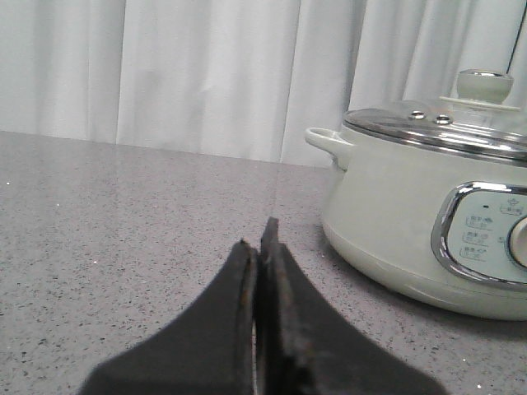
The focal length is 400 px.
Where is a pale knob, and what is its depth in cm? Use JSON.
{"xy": [485, 85], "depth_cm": 35.9}
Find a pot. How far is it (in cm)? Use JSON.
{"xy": [412, 206], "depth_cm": 30.7}
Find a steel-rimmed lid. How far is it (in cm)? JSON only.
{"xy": [445, 127], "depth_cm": 30.8}
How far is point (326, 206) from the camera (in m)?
0.400
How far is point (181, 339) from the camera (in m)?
0.067
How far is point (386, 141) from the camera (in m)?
0.321
